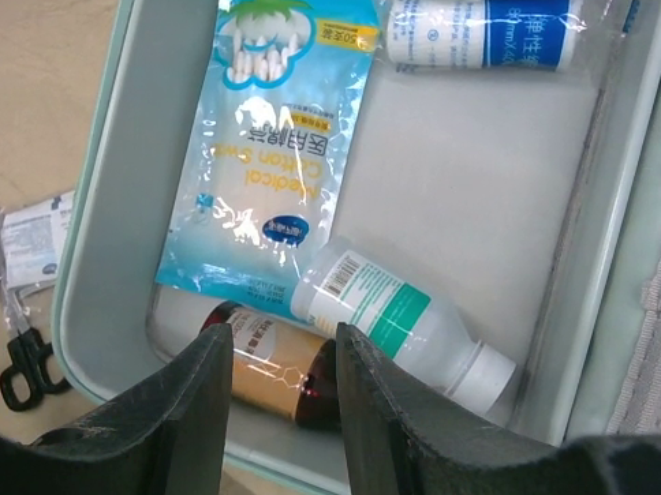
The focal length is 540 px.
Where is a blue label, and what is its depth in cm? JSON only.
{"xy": [526, 23], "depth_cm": 23.0}
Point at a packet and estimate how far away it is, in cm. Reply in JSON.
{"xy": [292, 48], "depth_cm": 28.5}
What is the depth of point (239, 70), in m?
0.295
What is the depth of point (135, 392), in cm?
9.4
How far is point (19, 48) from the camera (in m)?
0.378
